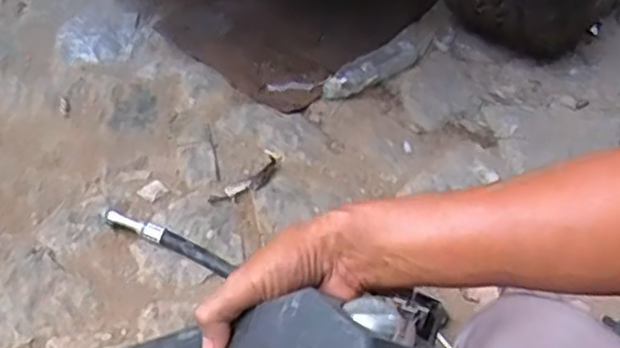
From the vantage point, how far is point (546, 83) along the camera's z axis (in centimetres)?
131.7

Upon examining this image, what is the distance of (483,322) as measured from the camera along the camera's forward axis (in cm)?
43.1

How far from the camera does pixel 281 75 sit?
4.331ft

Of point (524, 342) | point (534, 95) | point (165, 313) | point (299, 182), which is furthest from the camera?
point (534, 95)

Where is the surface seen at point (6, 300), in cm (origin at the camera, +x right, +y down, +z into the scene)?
(-41.4, 17.4, 95.2)

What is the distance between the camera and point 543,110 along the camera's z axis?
1.284 metres

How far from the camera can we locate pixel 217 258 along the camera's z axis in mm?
1001

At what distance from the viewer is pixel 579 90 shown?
4.303 ft

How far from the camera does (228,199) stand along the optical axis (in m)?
1.086

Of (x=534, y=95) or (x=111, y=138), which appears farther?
(x=534, y=95)

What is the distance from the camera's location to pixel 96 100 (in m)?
1.223

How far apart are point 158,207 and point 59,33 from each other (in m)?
0.467

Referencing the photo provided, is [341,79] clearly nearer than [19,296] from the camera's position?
No

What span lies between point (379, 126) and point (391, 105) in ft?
0.208

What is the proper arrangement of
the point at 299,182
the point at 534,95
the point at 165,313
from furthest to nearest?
the point at 534,95
the point at 299,182
the point at 165,313

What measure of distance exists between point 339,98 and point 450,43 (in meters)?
0.291

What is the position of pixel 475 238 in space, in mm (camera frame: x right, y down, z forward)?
(102, 41, 428)

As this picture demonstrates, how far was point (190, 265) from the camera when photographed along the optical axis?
39.39 inches

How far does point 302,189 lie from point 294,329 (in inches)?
28.71

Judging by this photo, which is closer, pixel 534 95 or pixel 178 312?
pixel 178 312

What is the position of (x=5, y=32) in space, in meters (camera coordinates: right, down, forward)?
(-0.557, -0.258, 1.314)

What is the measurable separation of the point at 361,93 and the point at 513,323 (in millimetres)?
894

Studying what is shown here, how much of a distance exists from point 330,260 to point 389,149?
761 mm
